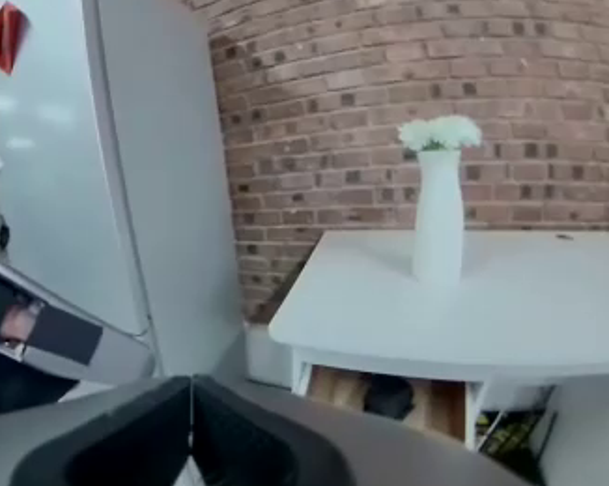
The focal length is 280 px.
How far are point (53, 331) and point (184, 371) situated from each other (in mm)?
684

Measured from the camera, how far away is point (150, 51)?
48.6cm

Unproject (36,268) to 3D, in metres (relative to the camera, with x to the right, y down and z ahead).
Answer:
(-0.640, 0.072, 0.479)

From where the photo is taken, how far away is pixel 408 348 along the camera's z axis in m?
0.389

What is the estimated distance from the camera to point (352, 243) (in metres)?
0.829

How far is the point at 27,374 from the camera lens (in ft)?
0.226

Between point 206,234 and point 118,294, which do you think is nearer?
point 118,294

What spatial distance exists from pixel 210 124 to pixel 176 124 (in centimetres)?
20.6

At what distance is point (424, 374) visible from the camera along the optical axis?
44.3cm

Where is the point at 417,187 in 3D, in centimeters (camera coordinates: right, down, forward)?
(34.8, -16.1, 89.1)

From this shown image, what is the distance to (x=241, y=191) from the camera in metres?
0.982

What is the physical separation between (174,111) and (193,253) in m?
0.372

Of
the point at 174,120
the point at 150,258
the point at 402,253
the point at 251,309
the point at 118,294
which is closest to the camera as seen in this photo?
the point at 118,294

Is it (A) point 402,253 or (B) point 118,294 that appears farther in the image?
(A) point 402,253

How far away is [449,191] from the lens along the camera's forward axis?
51.6 centimetres

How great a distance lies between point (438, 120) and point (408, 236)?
428 mm

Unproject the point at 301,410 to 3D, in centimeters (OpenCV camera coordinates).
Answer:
(0.2, 5.0, 8.2)

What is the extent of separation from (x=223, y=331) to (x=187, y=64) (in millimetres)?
844

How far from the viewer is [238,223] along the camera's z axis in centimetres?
102.1

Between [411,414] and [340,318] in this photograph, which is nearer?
[340,318]

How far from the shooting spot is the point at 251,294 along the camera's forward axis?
3.622 ft

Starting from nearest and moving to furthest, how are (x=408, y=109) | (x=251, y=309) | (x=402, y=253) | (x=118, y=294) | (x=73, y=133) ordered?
1. (x=73, y=133)
2. (x=118, y=294)
3. (x=402, y=253)
4. (x=408, y=109)
5. (x=251, y=309)

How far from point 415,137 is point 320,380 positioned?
507 mm
